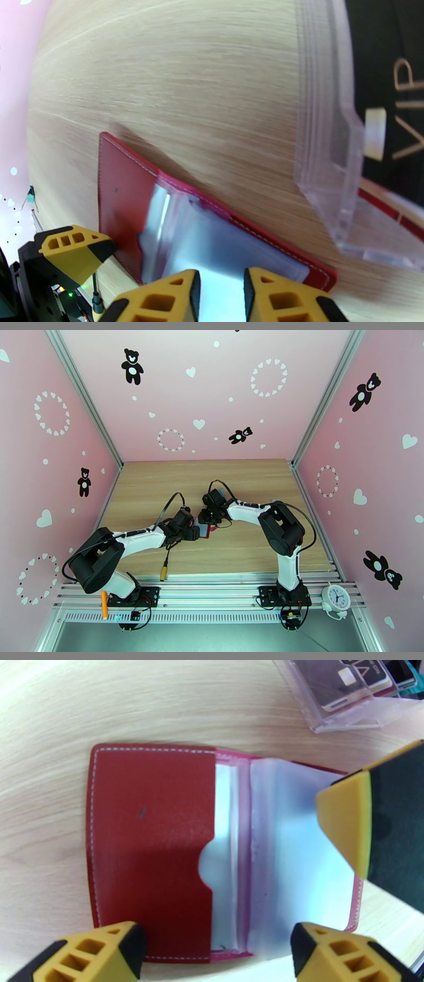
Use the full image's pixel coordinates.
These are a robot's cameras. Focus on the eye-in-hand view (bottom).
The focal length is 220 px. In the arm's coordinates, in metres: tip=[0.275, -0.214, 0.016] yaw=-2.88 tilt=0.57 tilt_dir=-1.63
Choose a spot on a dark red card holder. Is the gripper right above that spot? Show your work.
Dark red card holder: at (148, 845)
Where the gripper would land: (215, 928)
Offset right in the picture ≈ -0.030 m
Offset up in the picture ≈ 0.039 m
Picture right, in the arm's axes = (cos(yaw), sin(yaw)) = (cos(-2.88), sin(-2.88)) = (-0.966, -0.259)
Picture up, in the arm's axes = (-sin(yaw), cos(yaw)) = (0.259, -0.966)
Move = offset right × picture right + offset up × picture up = -0.030 × (-0.966, -0.259) + 0.039 × (0.259, -0.966) = (0.039, -0.030) m
Target = tip + move = (0.275, -0.214) + (0.039, -0.030) = (0.314, -0.244) m
Distance to move = √(0.039² + (-0.030)²) = 0.049 m
Lined up (within 0.02 m)? 0.049 ≥ 0.02, so no
